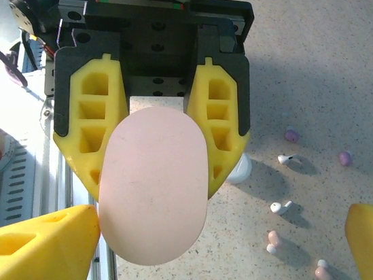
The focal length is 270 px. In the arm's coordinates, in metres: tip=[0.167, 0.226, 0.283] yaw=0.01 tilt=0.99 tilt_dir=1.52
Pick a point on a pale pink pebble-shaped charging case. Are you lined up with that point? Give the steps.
Pale pink pebble-shaped charging case: pixel (153, 185)
Spot straight below the gripper: (200, 259)
Error right in the image: about -0.026 m
Error up in the image: about 0.011 m
Image right, in the arm's axes = (cos(yaw), sin(yaw)) = (cos(0.01), sin(0.01)) = (1.000, 0.010)
Image up, in the arm's axes = (-sin(yaw), cos(yaw)) = (-0.010, 1.000)
Move = error right * image right + error up * image up = -0.026 * (1.000, 0.010) + 0.011 * (-0.010, 1.000) = (-0.026, 0.011) m
Goal = tip + move = (0.167, 0.226) + (-0.026, 0.011) = (0.141, 0.237) m
Length of the move = sqrt((-0.026)^2 + 0.011^2) = 0.028 m
Lined up (within 0.02 m)? 0.028 >= 0.02, so no
